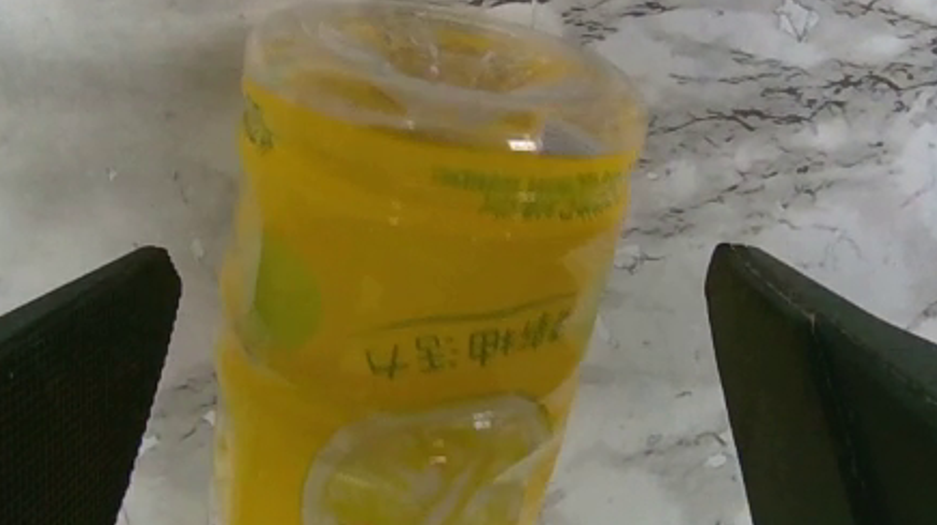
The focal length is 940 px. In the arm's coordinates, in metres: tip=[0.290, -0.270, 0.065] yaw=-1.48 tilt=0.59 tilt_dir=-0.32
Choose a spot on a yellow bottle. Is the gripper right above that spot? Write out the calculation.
Yellow bottle: pixel (440, 128)
Where the gripper would land: (438, 265)
Error right in the image ≈ 0.001 m
Error up in the image ≈ 0.023 m
Image right, in the arm's axes = (cos(yaw), sin(yaw)) = (cos(-1.48), sin(-1.48)) = (0.091, -0.996)
Image up, in the arm's axes = (-sin(yaw), cos(yaw)) = (0.996, 0.091)
Move = error right × image right + error up × image up = 0.001 × (0.091, -0.996) + 0.023 × (0.996, 0.091) = (0.023, 0.001) m
Goal = tip + move = (0.290, -0.270) + (0.023, 0.001) = (0.313, -0.269) m
Distance to move = √(0.023² + 0.001²) = 0.023 m
Lined up (within 0.02 m)? 0.023 ≥ 0.02, so no
